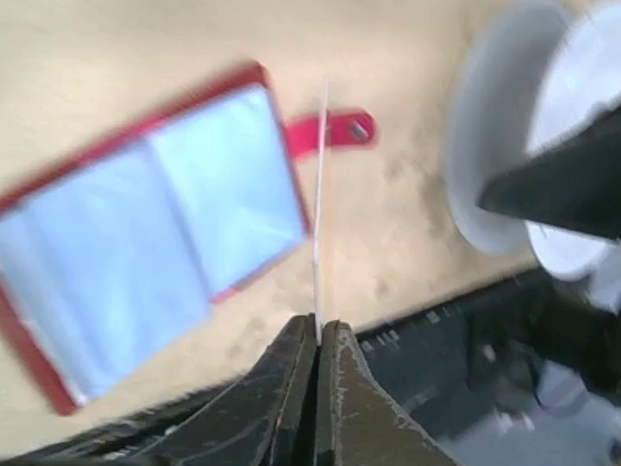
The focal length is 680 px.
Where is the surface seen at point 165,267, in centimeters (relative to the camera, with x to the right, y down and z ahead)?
(-6.6, 1.6, 31.6)

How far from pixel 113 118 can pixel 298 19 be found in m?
0.112

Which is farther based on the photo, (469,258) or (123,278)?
(469,258)

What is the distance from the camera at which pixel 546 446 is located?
700 millimetres

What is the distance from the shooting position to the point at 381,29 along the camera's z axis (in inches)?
15.28

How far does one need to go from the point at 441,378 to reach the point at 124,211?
314 mm

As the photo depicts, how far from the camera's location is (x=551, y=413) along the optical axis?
0.666 m

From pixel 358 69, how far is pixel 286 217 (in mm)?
98

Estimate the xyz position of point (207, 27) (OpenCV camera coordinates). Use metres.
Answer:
(-0.047, -0.095, 0.312)

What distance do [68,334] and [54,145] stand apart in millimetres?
80

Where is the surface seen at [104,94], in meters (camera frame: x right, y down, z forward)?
(-0.086, -0.058, 0.288)

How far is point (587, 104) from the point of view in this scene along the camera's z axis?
1.467 ft

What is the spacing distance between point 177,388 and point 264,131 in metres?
0.141

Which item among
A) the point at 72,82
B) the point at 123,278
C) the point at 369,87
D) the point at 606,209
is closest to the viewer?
the point at 606,209

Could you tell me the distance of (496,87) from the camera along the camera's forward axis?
477 millimetres

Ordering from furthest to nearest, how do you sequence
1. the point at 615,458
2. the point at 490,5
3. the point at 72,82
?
1. the point at 615,458
2. the point at 490,5
3. the point at 72,82

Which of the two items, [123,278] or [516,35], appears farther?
[516,35]

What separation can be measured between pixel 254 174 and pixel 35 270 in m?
0.110

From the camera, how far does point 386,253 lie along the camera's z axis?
0.445 metres

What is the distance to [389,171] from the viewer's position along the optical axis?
0.426 meters

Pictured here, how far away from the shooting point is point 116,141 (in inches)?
11.66

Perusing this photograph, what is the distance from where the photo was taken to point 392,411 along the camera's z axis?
0.300 ft

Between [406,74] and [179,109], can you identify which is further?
[406,74]
